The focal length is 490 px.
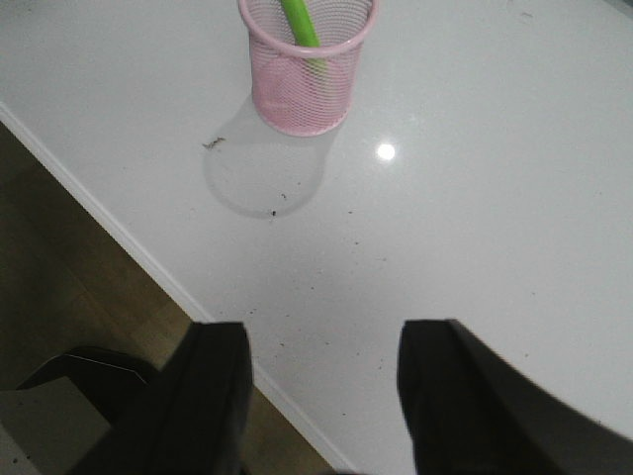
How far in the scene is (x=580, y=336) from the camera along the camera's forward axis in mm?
340

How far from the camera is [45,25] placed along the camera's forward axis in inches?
16.04

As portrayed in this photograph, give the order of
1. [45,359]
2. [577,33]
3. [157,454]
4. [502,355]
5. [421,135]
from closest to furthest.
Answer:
[157,454] < [502,355] < [421,135] < [577,33] < [45,359]

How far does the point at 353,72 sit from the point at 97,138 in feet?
0.651

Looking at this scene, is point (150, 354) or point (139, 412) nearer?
point (139, 412)

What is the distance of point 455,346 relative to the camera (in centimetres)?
10.0

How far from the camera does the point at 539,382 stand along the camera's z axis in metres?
0.327

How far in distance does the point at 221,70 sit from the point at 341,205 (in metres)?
0.153

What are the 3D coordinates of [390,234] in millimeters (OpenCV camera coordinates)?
(57, 6, 359)

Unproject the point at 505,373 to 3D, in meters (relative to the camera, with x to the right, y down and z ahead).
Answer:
(0.034, 0.026, 0.088)

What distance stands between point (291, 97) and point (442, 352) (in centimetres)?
27.3

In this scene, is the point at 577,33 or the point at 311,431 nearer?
the point at 311,431

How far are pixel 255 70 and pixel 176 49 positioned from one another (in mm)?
106

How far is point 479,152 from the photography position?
0.390 meters

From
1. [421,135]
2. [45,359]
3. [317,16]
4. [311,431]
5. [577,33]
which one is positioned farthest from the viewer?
[45,359]

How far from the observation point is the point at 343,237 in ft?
1.167

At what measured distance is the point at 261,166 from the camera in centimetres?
37.3

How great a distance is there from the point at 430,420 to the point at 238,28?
40.1cm

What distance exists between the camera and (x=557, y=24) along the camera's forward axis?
0.445 m

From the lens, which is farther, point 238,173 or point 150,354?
point 150,354

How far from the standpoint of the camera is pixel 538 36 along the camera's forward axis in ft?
1.440

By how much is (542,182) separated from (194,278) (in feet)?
0.902

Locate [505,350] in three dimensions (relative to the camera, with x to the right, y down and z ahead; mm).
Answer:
(131, 85, 333)
